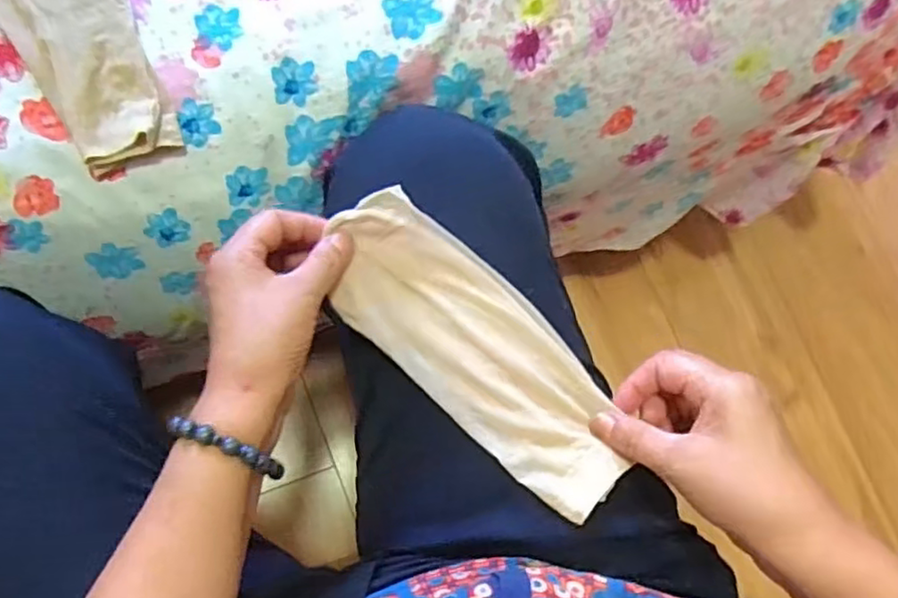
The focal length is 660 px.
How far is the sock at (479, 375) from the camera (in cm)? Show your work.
Endpoints: (329, 219), (618, 482)
Physical span ≈ 22.2 cm
Apparent span = √((618 − 329)² + (482 − 219)²) = 391 px
Depth = focal length × physical span ÷ apparent span = 660 × 22.2 ÷ 391 = 37.5 cm
